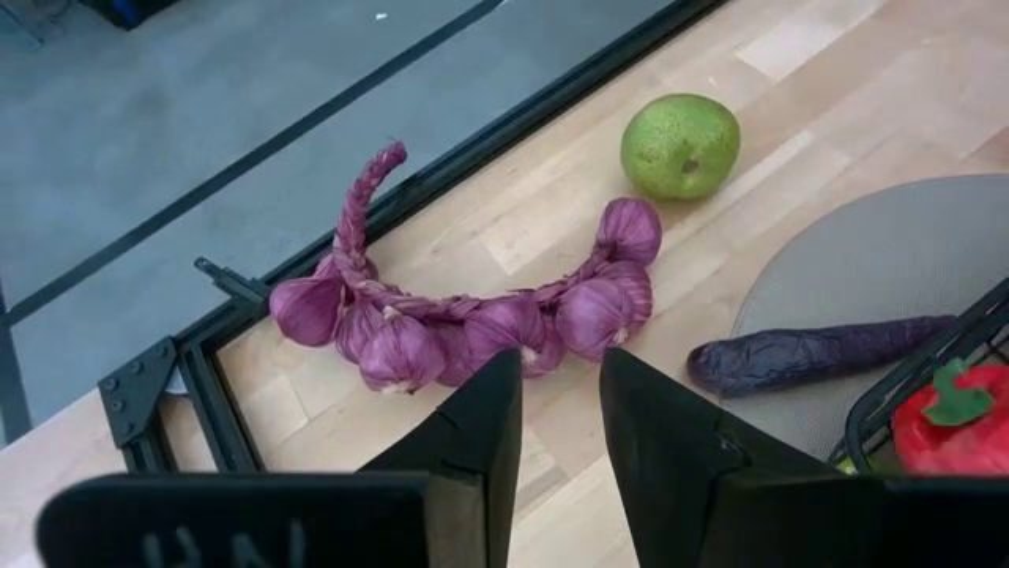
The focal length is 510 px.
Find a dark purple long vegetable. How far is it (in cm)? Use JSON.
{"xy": [820, 351], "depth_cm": 30.0}
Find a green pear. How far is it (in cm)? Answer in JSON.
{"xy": [680, 145], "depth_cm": 34.3}
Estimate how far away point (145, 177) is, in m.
1.881
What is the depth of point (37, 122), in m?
2.164
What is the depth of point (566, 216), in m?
0.408
